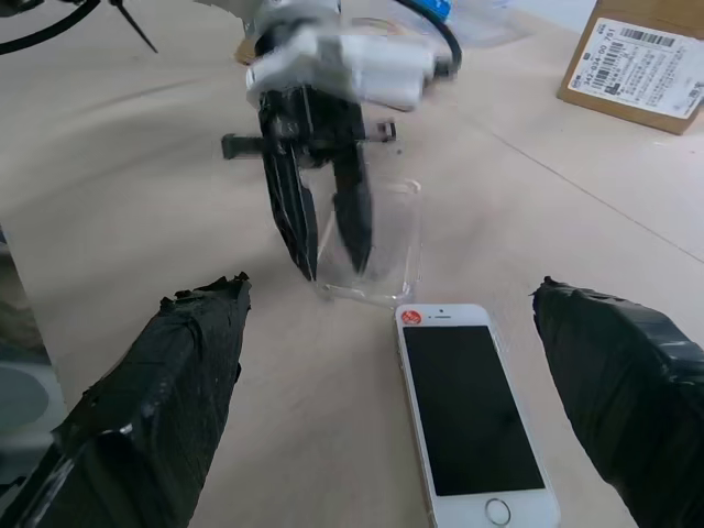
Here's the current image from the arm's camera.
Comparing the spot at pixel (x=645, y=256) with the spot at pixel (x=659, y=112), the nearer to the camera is the spot at pixel (x=645, y=256).
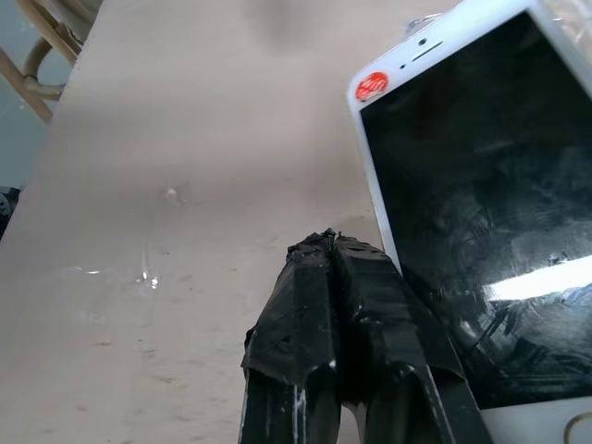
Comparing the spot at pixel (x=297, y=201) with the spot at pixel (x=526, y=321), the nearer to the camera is the spot at pixel (x=526, y=321).
